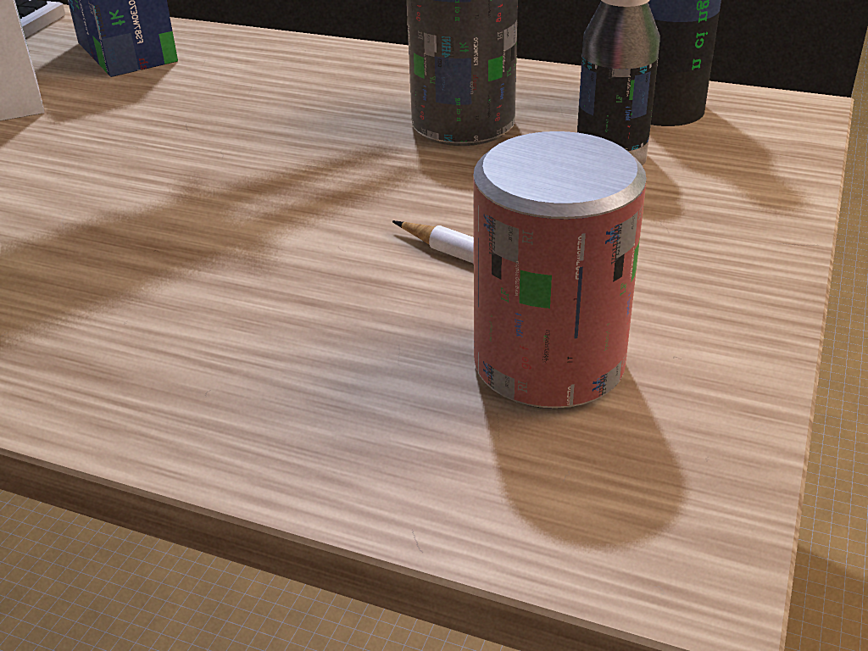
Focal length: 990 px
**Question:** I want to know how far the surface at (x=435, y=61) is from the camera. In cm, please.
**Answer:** 65.2 cm.

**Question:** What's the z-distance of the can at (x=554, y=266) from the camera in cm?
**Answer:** 41.3 cm.

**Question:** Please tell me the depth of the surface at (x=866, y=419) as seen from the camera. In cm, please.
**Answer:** 164.9 cm.

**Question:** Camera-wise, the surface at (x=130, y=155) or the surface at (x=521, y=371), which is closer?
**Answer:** The surface at (x=521, y=371).

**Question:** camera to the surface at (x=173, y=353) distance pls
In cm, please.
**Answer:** 50.7 cm.

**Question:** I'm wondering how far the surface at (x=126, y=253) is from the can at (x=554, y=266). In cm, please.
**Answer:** 29.0 cm.

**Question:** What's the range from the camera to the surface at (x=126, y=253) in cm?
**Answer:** 58.6 cm.

